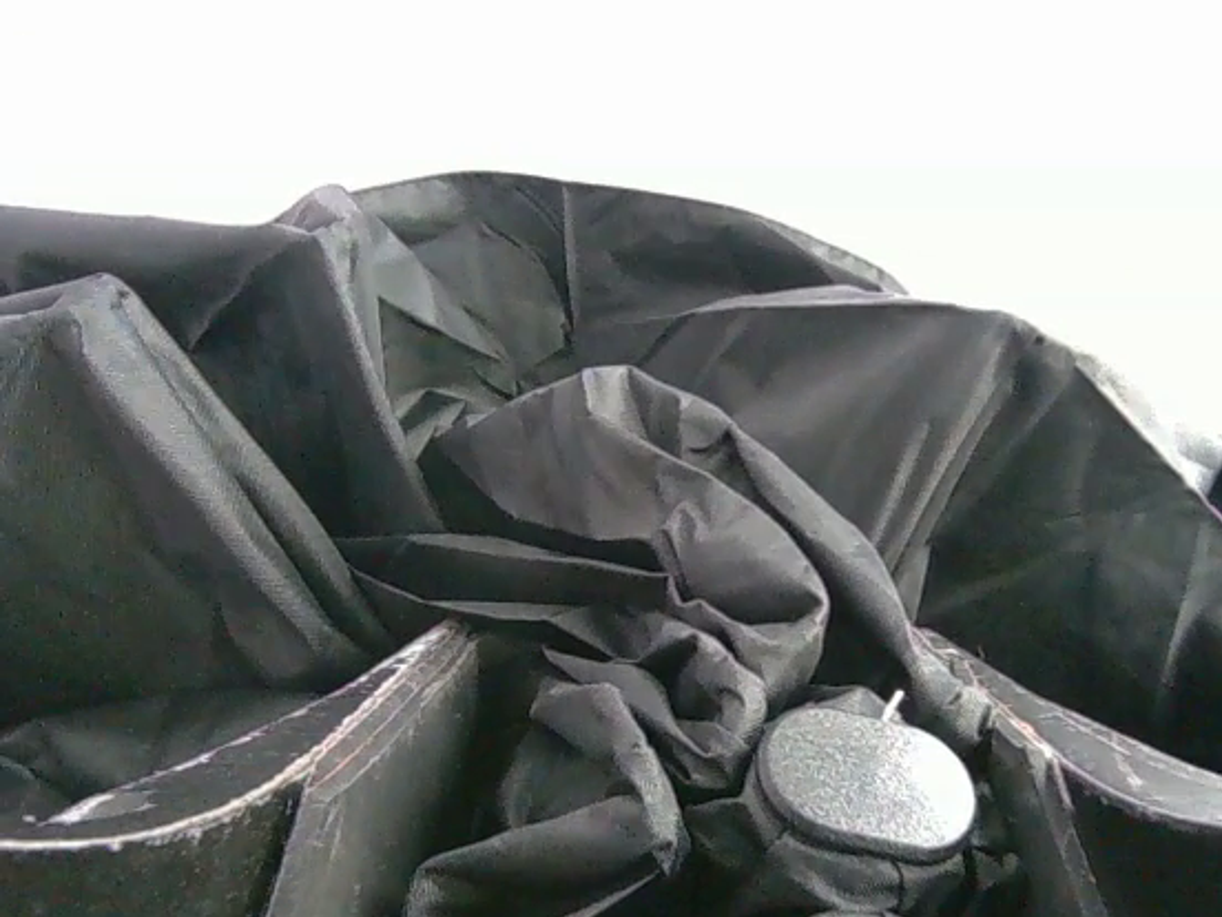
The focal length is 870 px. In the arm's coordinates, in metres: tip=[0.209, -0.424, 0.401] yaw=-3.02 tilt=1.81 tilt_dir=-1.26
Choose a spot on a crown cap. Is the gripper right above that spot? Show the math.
Crown cap: pixel (864, 780)
Spot straight below the gripper: (691, 642)
Gap right in the image ≈ 0.006 m
Gap up in the image ≈ -0.046 m
Image right, in the arm's axes = (cos(yaw), sin(yaw)) = (cos(-3.02), sin(-3.02)) = (-0.993, -0.121)
Image up, in the arm's axes = (-sin(yaw), cos(yaw)) = (0.121, -0.993)
Move = gap right × image right + gap up × image up = 0.006 × (-0.993, -0.121) + (-0.046) × (0.121, -0.993) = (-0.012, 0.045) m
Target = tip + move = (0.209, -0.424) + (-0.012, 0.045) = (0.197, -0.379) m
Length of the move = √((-0.012)² + 0.045²) = 0.047 m
Lined up (within 0.02 m)? 0.047 ≥ 0.02, so no
